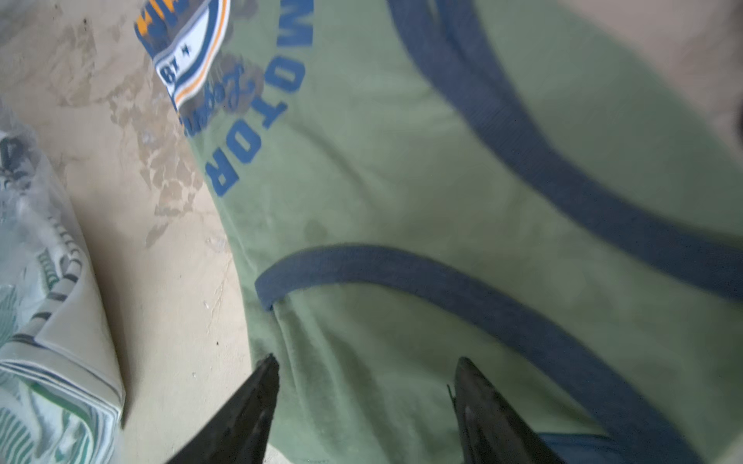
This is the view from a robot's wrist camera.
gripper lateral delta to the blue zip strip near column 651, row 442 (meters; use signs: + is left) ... -0.109
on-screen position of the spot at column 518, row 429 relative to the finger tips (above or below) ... below
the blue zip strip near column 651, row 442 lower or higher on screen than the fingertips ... lower
